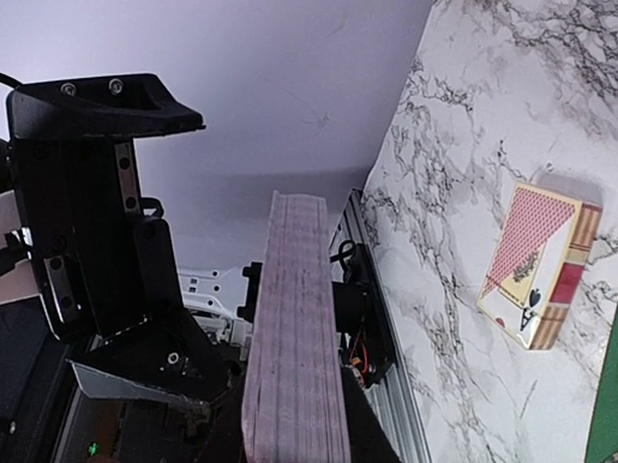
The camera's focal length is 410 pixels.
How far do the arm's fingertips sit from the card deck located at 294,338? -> 3.3 cm
